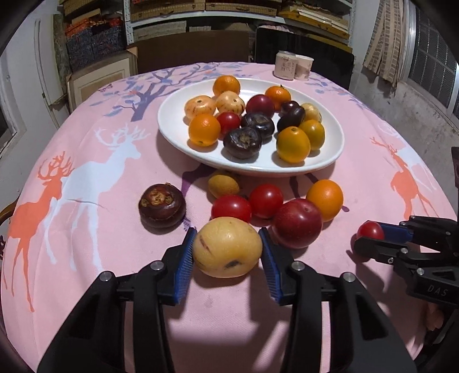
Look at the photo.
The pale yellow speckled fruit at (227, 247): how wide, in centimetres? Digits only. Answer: 4
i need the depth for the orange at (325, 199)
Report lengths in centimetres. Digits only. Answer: 13
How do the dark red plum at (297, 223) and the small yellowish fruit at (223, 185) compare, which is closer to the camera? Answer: dark red plum
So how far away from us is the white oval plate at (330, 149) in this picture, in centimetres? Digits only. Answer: 19
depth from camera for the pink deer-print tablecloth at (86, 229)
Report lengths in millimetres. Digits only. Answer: 121
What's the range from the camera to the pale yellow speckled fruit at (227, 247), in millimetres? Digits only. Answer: 91
